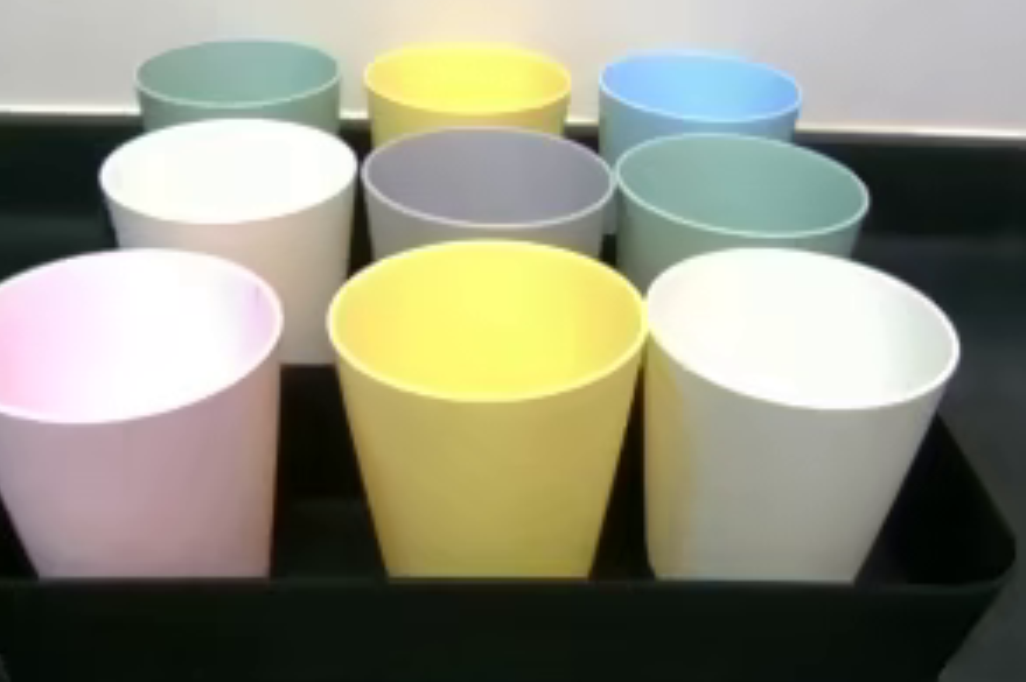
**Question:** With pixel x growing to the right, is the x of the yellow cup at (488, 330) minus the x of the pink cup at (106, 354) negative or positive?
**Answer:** Positive.

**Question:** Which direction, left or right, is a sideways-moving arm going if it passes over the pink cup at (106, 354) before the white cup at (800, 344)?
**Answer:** Right.

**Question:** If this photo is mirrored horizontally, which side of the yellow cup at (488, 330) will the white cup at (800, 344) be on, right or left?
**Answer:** Left.

